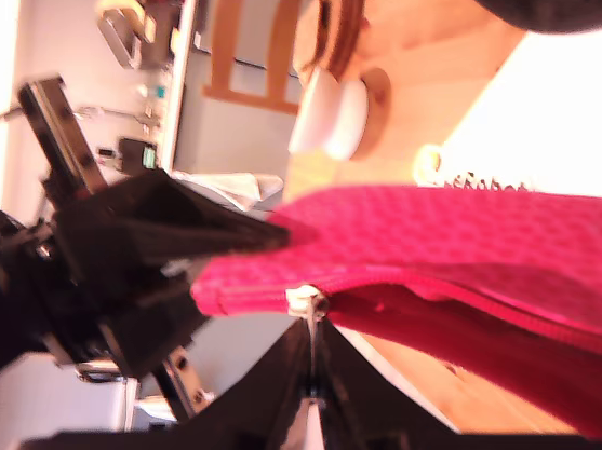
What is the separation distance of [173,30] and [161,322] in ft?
6.883

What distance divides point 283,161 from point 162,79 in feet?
2.149

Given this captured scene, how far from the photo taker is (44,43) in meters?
2.090

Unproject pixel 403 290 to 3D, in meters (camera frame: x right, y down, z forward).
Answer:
(0.032, 0.021, 0.154)

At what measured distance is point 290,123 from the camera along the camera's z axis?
7.202 ft

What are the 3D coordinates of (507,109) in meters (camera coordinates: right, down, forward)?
(0.185, -0.104, 0.441)

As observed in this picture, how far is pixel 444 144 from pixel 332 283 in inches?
16.25

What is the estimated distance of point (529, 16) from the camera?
40.9 centimetres

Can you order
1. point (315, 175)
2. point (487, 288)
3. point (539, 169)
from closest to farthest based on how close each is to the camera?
point (487, 288) → point (539, 169) → point (315, 175)

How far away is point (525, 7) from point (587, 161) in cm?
14.6

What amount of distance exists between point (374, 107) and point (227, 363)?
183.2 centimetres

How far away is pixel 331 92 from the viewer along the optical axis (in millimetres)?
705

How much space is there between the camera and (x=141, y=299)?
0.653 feet

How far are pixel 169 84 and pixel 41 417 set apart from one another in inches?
64.81

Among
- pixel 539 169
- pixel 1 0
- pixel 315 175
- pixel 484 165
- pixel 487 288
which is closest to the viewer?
pixel 487 288

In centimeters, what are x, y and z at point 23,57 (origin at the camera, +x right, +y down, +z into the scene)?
(-116.6, -70.3, 207.9)

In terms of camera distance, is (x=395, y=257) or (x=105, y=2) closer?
(x=395, y=257)

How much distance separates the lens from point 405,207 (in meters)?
0.183

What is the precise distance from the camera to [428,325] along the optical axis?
15.1 cm

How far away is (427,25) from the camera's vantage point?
0.588 m

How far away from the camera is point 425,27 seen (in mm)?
593

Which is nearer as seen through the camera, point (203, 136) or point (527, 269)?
point (527, 269)

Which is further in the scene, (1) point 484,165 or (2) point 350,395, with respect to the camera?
(1) point 484,165
